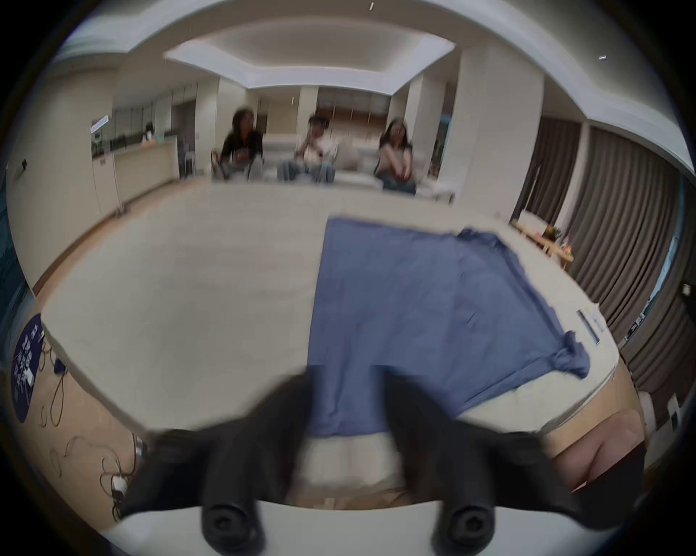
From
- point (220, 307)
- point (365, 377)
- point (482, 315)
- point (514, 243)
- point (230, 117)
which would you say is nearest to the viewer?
point (365, 377)

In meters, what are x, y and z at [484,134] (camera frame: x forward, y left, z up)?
(1.335, -1.282, 1.363)

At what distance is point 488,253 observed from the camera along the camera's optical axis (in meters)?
0.567

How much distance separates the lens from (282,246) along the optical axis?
0.425 m

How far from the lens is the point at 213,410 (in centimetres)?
16.2

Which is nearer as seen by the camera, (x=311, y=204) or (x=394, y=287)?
(x=394, y=287)

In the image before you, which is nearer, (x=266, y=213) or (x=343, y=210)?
(x=266, y=213)

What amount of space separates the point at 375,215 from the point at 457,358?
52.4 cm

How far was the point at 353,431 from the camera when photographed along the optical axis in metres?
0.180

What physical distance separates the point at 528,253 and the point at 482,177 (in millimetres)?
1313

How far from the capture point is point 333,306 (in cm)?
31.5

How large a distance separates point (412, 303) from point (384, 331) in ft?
0.282

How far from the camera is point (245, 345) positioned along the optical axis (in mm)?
235

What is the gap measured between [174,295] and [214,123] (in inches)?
197.56

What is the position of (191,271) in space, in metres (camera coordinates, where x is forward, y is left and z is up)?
(0.316, 0.296, 0.015)

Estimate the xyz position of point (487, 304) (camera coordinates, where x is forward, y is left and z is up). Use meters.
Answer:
(0.369, -0.293, -0.054)

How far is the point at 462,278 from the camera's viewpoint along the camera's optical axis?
42.7 centimetres

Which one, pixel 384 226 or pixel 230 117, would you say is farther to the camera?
pixel 230 117

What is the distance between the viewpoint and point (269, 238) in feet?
1.463

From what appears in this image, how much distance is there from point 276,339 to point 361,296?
0.507 ft

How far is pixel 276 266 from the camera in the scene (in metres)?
0.368

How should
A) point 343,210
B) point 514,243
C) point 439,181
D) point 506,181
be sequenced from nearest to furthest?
point 343,210 → point 514,243 → point 506,181 → point 439,181

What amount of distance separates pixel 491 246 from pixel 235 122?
7.609ft
